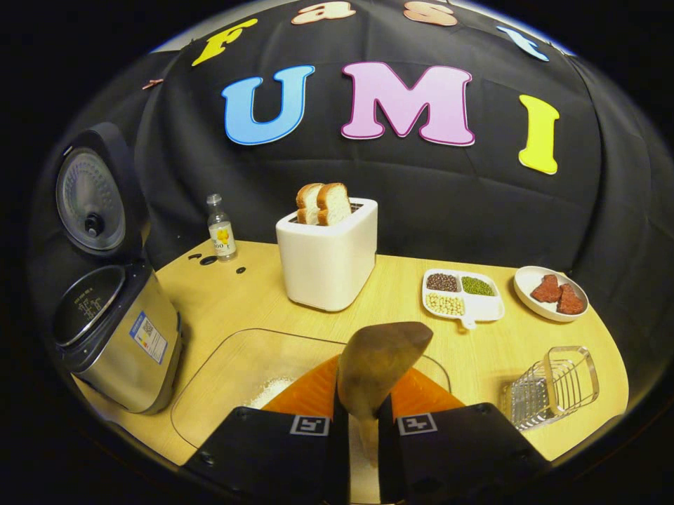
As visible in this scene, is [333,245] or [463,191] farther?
[463,191]

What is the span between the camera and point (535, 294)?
33.2cm

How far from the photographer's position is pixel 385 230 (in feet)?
2.073

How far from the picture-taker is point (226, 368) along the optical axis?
25.0 centimetres

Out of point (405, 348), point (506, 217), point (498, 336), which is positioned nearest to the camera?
point (405, 348)

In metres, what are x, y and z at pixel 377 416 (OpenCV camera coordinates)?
(0.015, 0.082, 0.073)

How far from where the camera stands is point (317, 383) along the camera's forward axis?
9.8cm

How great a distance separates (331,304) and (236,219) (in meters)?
0.518

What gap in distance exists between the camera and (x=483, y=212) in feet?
1.800

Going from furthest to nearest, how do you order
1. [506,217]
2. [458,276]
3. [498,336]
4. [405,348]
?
1. [506,217]
2. [458,276]
3. [498,336]
4. [405,348]

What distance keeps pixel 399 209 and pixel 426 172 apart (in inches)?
5.52

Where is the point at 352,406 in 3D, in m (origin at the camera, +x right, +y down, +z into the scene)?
(0.005, 0.077, 0.077)

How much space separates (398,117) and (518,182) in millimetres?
413

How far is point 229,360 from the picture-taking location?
0.265 metres

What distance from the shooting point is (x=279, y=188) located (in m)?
0.624

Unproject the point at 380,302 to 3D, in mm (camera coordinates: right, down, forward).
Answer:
(78, 103, 391)

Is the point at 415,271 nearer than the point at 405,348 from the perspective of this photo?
No

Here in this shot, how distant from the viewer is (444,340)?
11.30 inches

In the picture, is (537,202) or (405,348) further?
(537,202)

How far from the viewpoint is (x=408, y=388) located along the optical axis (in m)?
0.088

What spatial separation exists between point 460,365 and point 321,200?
1.097ft

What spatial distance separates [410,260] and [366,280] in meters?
0.149

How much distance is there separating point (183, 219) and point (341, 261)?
75.5 centimetres
